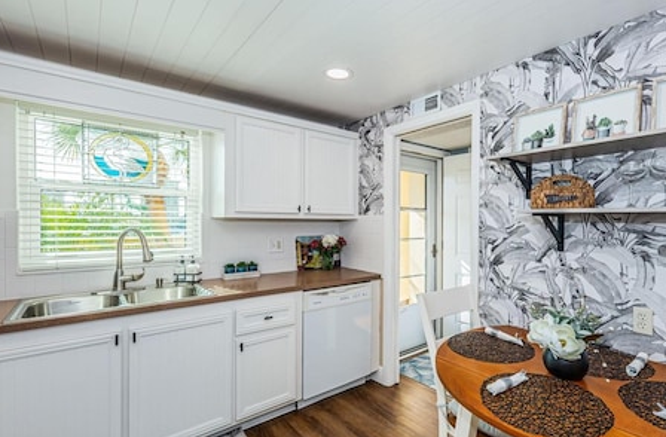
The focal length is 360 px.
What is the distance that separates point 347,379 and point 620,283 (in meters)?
2.04

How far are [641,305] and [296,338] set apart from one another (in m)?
2.08

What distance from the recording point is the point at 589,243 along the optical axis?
1660mm

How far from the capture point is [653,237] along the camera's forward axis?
1432mm

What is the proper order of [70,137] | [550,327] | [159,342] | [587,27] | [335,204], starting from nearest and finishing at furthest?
1. [550,327]
2. [587,27]
3. [159,342]
4. [70,137]
5. [335,204]

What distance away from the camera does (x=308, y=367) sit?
2605mm

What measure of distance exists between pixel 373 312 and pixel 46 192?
91.9 inches

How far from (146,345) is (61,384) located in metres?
0.36

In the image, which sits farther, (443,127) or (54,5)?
(443,127)

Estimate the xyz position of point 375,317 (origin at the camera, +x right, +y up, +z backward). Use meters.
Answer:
(0.39, -0.86, -2.98)

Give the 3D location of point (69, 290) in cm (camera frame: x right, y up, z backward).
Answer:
(-159, -46, -242)

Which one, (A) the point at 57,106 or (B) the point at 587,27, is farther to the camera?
(A) the point at 57,106

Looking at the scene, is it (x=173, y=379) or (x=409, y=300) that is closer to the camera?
(x=173, y=379)

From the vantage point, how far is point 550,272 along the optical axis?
5.94ft

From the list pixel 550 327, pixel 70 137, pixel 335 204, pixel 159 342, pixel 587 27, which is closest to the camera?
pixel 550 327

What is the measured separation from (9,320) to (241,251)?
1432 millimetres

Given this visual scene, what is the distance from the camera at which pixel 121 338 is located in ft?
6.50

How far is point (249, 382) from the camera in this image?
2369 millimetres

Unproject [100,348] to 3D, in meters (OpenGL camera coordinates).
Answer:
(-1.14, -0.66, -1.93)

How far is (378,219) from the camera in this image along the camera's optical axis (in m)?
3.03

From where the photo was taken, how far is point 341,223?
3.50 metres

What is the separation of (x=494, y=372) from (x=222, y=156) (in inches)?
88.3

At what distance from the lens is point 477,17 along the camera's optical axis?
1.66 meters
